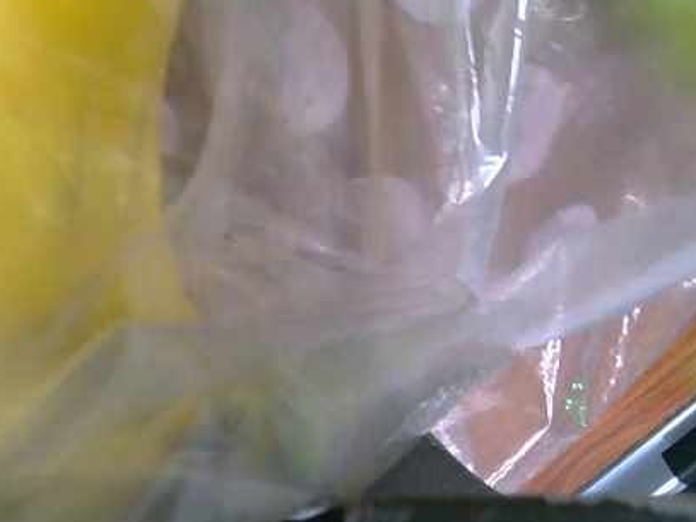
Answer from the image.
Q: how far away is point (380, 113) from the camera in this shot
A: 18 cm
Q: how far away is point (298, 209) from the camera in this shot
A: 18 cm
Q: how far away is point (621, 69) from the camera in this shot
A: 19 cm
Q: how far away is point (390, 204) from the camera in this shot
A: 19 cm
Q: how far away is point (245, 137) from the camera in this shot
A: 17 cm
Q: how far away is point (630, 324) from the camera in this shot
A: 23 cm
